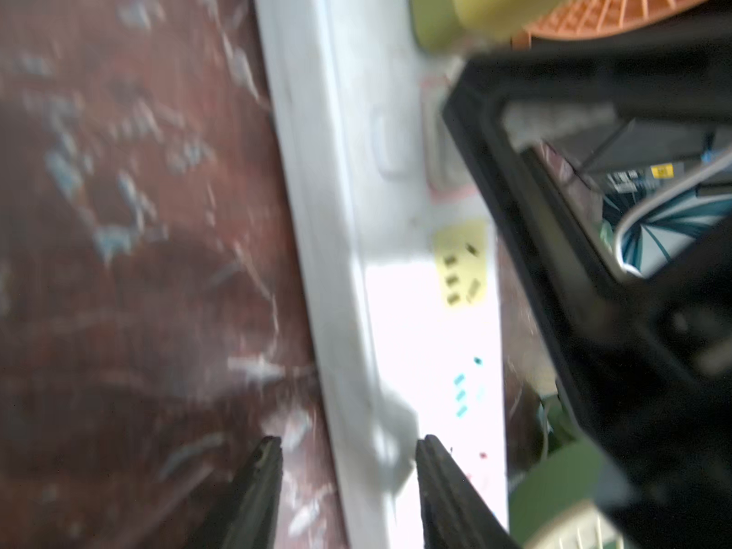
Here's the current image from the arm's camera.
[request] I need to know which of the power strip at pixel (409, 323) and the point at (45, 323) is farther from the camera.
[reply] power strip at pixel (409, 323)
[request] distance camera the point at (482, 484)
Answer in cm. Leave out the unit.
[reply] 13.4
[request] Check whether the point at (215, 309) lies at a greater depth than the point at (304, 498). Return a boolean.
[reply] False
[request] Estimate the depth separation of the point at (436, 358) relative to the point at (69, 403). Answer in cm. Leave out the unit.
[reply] 4.5
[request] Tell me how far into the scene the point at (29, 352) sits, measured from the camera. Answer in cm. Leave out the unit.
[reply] 5.7
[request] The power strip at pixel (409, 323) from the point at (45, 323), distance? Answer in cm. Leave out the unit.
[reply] 8.8
